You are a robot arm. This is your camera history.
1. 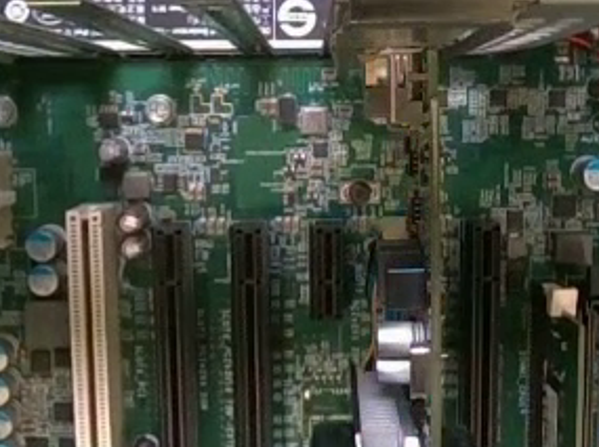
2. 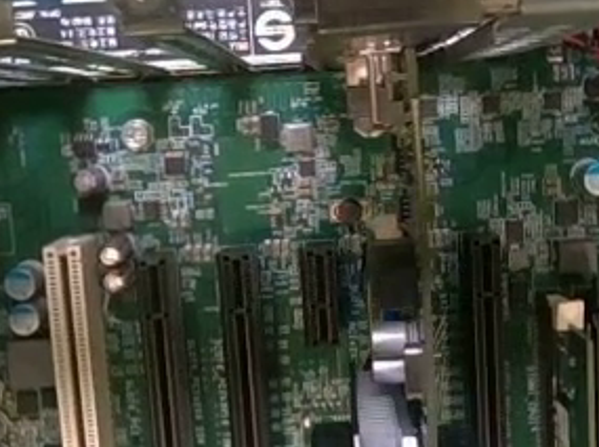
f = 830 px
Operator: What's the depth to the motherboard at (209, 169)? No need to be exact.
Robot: 0.21 m
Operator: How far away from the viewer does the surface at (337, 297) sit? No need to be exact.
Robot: 0.21 m
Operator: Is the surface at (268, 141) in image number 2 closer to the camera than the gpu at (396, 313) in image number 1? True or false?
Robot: false
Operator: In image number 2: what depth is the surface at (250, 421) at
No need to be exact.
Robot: 0.22 m
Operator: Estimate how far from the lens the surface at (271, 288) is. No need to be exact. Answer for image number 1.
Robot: 0.22 m
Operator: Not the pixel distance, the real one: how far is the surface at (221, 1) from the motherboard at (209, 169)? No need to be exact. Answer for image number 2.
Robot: 0.04 m
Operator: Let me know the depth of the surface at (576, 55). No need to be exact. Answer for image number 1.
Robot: 0.21 m
